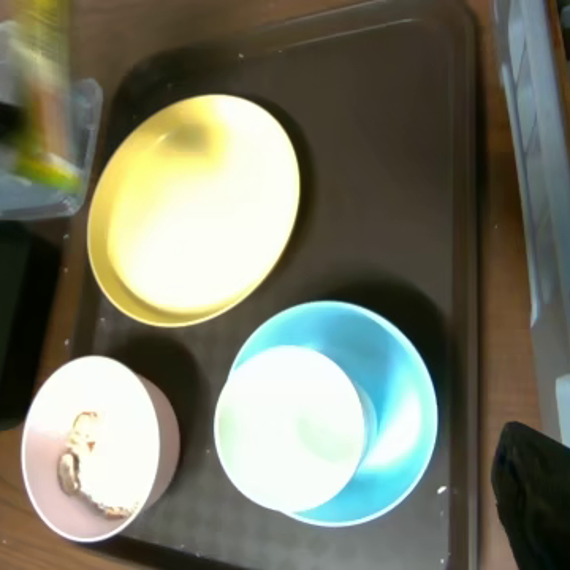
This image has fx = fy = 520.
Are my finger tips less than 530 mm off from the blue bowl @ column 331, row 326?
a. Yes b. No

a

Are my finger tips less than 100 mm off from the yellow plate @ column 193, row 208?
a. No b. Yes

a

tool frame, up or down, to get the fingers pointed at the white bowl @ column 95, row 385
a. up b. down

b

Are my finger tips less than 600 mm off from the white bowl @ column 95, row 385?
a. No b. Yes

b

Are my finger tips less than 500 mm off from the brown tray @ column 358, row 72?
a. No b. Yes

b

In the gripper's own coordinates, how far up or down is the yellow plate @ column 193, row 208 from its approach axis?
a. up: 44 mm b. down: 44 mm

b

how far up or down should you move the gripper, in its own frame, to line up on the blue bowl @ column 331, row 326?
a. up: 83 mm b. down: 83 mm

b

